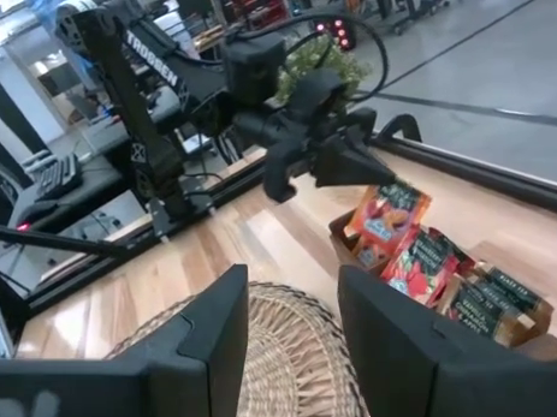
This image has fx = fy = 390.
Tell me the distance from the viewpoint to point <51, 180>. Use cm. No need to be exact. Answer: Depth: 114 centimetres.
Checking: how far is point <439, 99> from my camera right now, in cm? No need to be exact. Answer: Its depth is about 281 centimetres.
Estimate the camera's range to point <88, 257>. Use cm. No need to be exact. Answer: Somewhere near 76 centimetres.
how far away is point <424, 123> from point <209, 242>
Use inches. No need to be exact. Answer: About 92 inches, straight-line.
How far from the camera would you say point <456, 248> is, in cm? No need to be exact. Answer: 35 centimetres.
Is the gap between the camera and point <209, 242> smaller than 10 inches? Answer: No.
